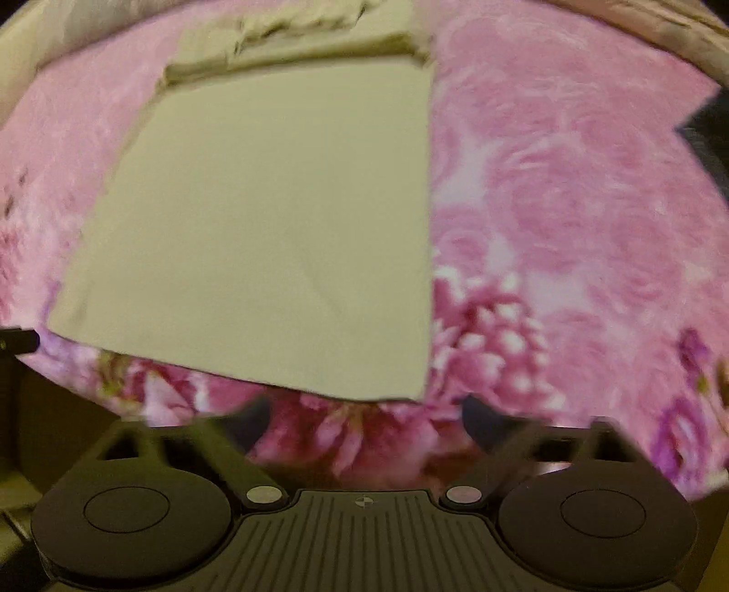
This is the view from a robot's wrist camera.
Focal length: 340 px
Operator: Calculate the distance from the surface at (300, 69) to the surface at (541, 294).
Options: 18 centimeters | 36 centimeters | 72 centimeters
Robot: 36 centimeters
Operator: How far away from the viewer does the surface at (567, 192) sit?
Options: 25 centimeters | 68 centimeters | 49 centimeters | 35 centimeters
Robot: 25 centimeters
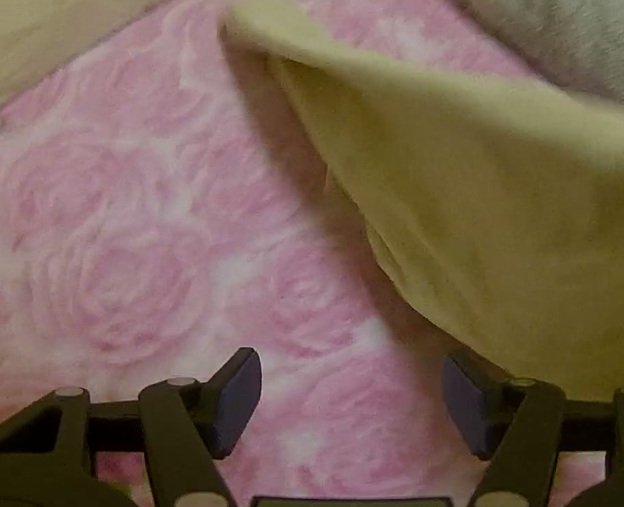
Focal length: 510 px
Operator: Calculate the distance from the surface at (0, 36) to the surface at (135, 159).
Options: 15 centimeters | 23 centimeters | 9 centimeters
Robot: 15 centimeters
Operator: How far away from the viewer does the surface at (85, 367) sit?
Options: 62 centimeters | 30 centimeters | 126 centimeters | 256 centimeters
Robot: 30 centimeters
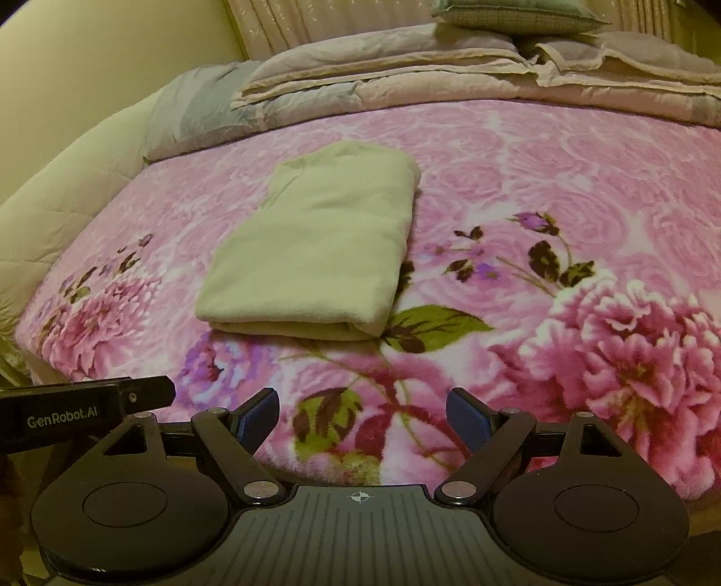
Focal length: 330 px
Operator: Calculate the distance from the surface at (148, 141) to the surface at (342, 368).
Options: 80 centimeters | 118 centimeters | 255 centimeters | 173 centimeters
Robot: 118 centimeters
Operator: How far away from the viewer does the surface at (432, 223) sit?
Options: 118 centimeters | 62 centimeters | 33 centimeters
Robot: 33 centimeters
